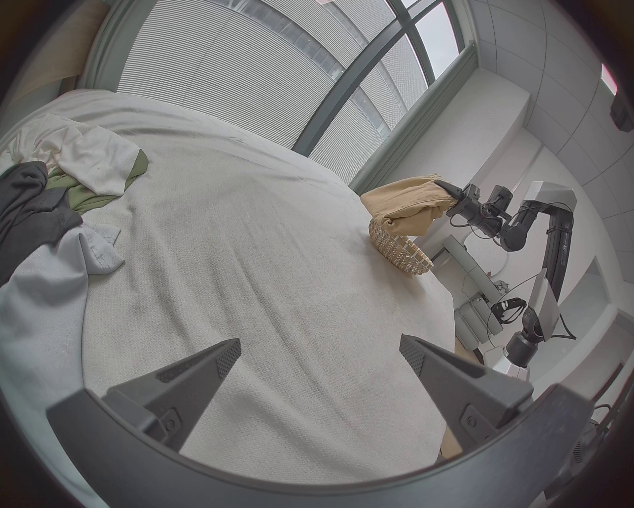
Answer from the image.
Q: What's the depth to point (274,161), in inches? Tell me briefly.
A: From the lens, point (274,161) is about 22.8 in away.
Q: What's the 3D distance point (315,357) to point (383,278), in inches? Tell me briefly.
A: Straight-line distance, point (315,357) to point (383,278): 11.7 in.
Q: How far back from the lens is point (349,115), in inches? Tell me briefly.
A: Point (349,115) sits 45.7 in from the camera.
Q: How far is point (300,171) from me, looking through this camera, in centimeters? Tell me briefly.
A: Looking through the camera, point (300,171) is about 69.3 cm away.
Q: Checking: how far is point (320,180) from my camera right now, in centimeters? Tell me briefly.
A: Point (320,180) lies at roughly 79.5 cm from the camera.
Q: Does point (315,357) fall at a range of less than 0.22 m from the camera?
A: yes
